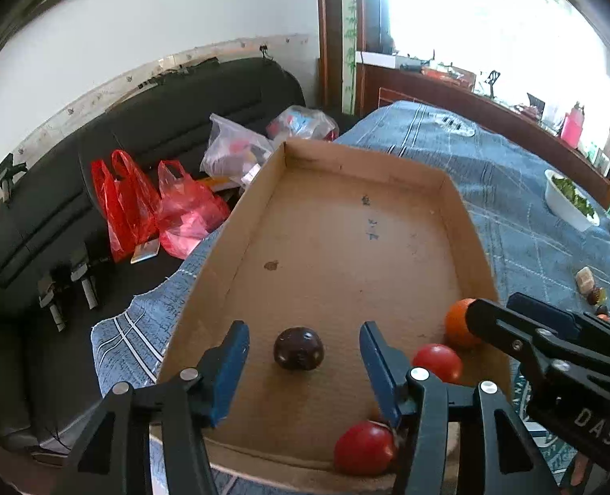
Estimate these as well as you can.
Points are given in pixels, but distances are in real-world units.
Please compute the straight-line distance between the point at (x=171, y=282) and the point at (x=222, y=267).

61 mm

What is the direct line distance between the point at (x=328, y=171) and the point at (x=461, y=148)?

318 mm

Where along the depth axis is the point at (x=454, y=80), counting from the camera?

651 mm

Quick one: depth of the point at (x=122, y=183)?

611 mm

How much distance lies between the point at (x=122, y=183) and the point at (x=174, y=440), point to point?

826 mm

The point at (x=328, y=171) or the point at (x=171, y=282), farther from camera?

the point at (x=328, y=171)

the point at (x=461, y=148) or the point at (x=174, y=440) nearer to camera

the point at (x=174, y=440)

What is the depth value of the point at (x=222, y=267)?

164 mm

